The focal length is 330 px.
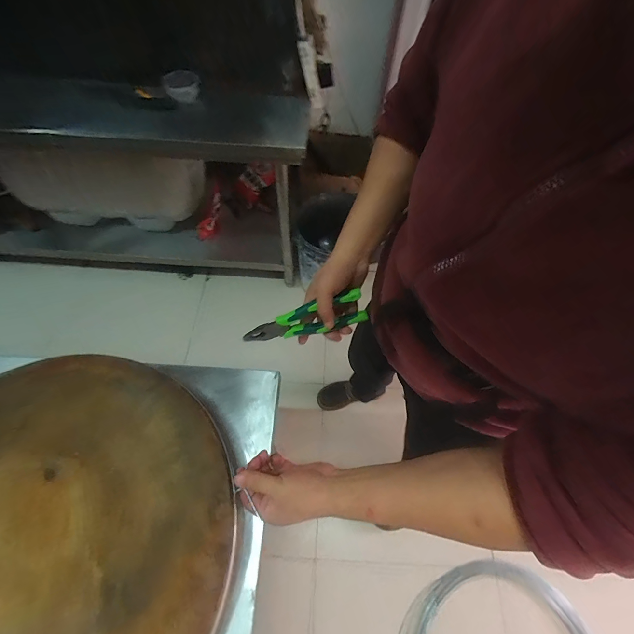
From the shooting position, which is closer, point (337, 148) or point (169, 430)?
point (169, 430)

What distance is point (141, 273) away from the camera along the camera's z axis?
1630 mm

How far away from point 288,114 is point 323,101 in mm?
112

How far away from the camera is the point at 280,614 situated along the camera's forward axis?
1046 millimetres

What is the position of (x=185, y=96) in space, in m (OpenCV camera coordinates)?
(-0.382, -0.642, 0.957)

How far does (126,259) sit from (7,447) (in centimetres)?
125.7

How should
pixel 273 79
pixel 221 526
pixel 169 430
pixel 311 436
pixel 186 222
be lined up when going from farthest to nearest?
pixel 186 222, pixel 311 436, pixel 273 79, pixel 169 430, pixel 221 526

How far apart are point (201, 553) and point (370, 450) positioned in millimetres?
880

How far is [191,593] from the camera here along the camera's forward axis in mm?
366

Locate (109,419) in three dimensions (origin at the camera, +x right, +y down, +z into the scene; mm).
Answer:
(-285, 140, 452)

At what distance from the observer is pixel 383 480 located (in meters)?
0.378

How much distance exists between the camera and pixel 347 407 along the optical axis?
1.290 metres

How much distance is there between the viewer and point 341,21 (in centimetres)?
125.2

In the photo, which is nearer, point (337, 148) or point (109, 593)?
point (109, 593)

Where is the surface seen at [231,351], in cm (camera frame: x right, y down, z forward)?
(-41.7, 17.1, 161.2)

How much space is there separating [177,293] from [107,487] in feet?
4.087

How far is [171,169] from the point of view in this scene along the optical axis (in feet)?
4.230

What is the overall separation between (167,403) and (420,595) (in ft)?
3.662

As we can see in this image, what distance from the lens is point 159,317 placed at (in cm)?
151.3

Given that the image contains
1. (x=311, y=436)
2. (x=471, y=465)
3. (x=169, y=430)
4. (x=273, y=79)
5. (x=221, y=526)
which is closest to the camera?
(x=471, y=465)

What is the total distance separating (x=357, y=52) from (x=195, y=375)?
1541 millimetres

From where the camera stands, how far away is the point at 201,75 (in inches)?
36.60

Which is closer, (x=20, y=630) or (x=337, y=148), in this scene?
(x=20, y=630)
